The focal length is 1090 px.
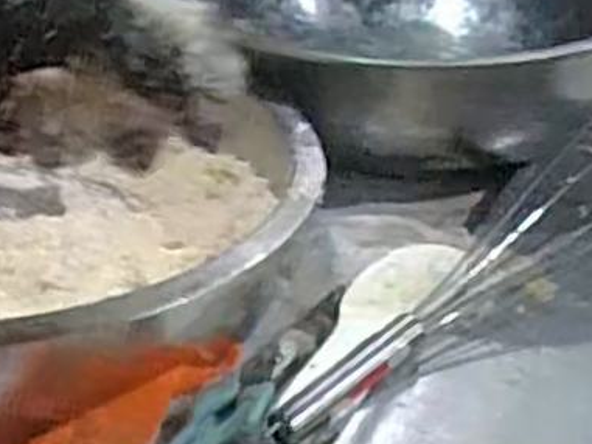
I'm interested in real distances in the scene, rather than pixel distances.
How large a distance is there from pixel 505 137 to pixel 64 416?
0.368 meters

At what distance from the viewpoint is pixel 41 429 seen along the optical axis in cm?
49.5

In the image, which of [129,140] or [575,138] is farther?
[575,138]

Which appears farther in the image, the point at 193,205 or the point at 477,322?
the point at 193,205

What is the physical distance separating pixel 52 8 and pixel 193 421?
0.203m

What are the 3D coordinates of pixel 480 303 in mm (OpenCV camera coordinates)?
(102, 45, 599)

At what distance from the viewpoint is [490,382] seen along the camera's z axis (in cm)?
55.8

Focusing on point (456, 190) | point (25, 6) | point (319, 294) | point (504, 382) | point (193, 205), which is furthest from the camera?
point (456, 190)

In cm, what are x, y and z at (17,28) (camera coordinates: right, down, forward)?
(-9.9, -7.0, 39.8)

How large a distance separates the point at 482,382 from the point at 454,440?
51mm

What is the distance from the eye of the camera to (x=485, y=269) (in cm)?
61.8

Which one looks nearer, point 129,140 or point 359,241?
point 129,140

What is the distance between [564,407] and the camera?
0.547 meters

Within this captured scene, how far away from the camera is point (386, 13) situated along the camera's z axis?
0.992m

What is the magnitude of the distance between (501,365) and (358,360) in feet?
0.275

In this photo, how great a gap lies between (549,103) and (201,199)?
24.1cm

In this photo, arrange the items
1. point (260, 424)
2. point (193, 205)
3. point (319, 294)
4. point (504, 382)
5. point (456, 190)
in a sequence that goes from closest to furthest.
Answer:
1. point (260, 424)
2. point (504, 382)
3. point (319, 294)
4. point (193, 205)
5. point (456, 190)

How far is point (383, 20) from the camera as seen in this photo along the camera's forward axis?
994mm

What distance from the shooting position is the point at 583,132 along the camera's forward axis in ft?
2.392

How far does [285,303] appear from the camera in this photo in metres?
0.613

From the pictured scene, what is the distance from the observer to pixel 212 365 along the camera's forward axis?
0.534 m

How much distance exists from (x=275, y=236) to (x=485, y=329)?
13.3 cm

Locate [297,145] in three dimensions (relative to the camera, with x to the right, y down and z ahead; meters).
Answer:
(0.001, -0.044, 0.627)
